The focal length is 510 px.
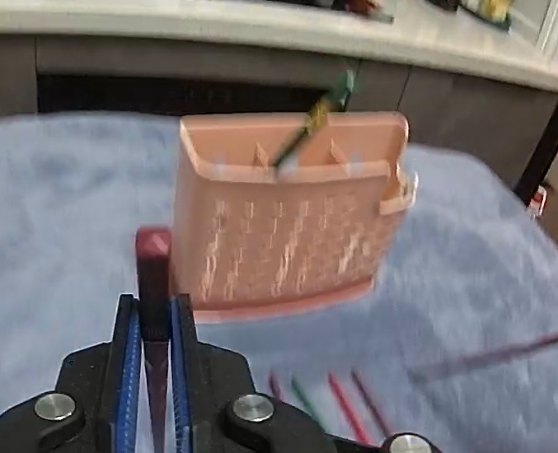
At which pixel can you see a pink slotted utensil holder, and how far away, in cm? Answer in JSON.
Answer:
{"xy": [289, 218], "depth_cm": 34.7}

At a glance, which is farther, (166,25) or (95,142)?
(166,25)

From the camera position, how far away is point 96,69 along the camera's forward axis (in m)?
0.787

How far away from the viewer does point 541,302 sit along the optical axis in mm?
489

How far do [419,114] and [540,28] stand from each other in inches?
20.32

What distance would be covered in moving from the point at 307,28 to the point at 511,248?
51.6 cm

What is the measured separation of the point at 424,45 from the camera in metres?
0.930

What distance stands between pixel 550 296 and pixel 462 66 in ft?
2.079

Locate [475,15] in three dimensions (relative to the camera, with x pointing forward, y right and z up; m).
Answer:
(1.279, 0.587, 0.565)

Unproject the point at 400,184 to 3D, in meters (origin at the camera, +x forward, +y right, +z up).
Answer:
(0.408, 0.100, 0.033)

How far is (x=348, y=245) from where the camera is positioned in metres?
0.396

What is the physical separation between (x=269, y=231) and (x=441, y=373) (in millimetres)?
194

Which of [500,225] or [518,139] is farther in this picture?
[518,139]

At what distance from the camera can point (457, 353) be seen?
1.369 ft

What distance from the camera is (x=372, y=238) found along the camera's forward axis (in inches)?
15.86

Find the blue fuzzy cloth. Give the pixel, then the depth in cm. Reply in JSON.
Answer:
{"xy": [6, 235], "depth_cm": 39.5}

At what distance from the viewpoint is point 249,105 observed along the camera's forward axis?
92.8 centimetres

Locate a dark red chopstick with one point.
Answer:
[153, 276]

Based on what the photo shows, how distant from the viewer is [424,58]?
0.946 metres

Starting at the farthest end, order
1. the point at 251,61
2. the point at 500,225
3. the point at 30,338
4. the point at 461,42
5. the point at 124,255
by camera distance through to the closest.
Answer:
the point at 461,42 → the point at 251,61 → the point at 500,225 → the point at 124,255 → the point at 30,338
